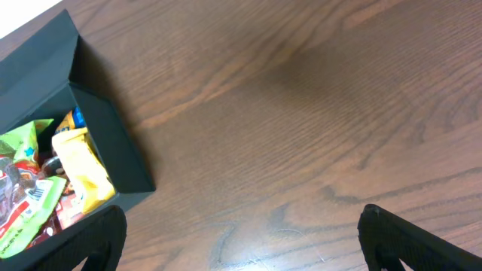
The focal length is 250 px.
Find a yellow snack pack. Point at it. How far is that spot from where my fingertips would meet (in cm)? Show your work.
Where the fingertips would meet: at (238, 224), depth ≈ 9.5 cm
Yellow snack pack: at (84, 168), depth ≈ 30.9 cm
Forward = object depth − fingertip depth = 30.9 − 9.5 = 21.4 cm
Right of the fingertips ≈ -19.6 cm
Down from the fingertips ≈ 0.9 cm
Distance = √(forward² + right² + down²) = √(21.4² + (-19.6)² + 0.9²) = 29.0 cm
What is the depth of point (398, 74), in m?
0.311
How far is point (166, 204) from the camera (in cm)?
35.3
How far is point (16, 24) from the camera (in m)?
0.501
